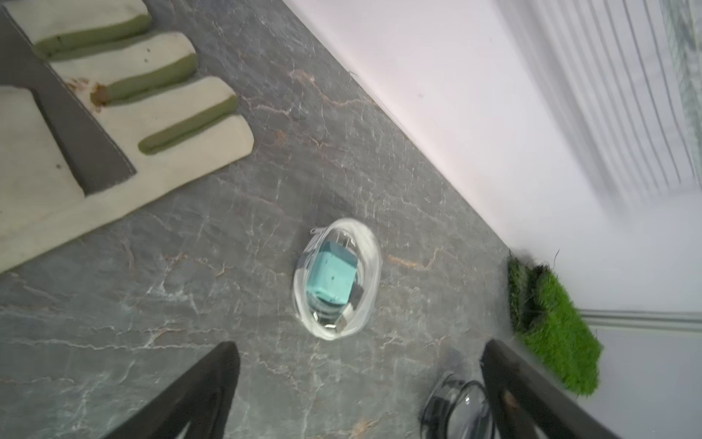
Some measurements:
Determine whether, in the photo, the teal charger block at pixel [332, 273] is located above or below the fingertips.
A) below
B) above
B) above
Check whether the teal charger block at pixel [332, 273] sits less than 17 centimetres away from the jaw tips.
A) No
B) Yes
B) Yes
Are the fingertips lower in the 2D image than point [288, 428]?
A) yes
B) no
B) no
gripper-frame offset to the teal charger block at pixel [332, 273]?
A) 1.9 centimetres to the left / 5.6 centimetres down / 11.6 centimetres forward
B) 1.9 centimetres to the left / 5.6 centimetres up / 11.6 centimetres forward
A) 1.9 centimetres to the left / 5.6 centimetres down / 11.6 centimetres forward
